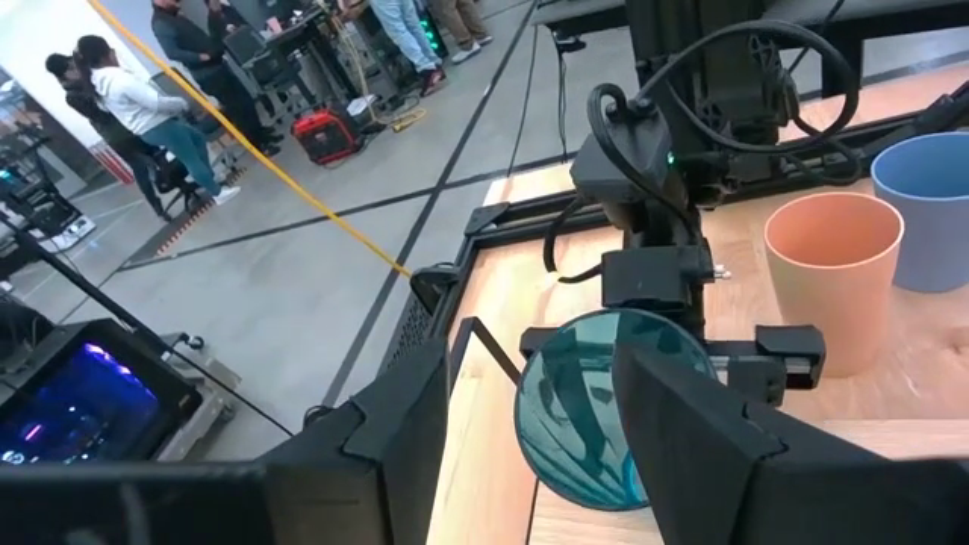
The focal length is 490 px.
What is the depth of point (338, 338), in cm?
222.2
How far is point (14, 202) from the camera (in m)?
4.00
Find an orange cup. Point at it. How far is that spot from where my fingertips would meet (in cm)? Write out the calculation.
Where the fingertips would meet: pixel (533, 363), depth ≈ 11.0 cm
Orange cup: pixel (833, 232), depth ≈ 36.3 cm
Ahead = object depth - fingertip depth = 36.3 - 11.0 = 25.3 cm
Right of the fingertips ≈ 24.8 cm
Down from the fingertips ≈ -5.3 cm
Distance = √(ahead² + right² + down²) = √(25.3² + 24.8² + (-5.3)²) = 35.8 cm
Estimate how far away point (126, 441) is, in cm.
179.9
